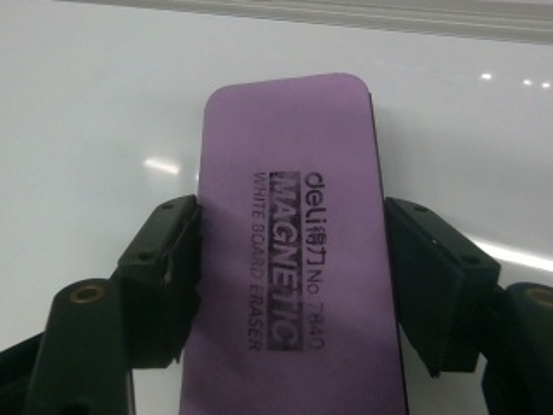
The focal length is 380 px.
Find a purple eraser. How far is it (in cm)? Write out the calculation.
Location: (291, 351)
Endpoints: (204, 244), (386, 244)
Size in the image = 386 − 204 = 182 px
Actual size ≈ 4.1 cm
Depth = focal length × actual size ÷ size in the image = 380 × 4.1 ÷ 182 = 8.6 cm
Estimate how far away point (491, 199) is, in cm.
11.8
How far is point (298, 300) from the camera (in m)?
0.082
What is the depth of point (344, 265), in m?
0.083
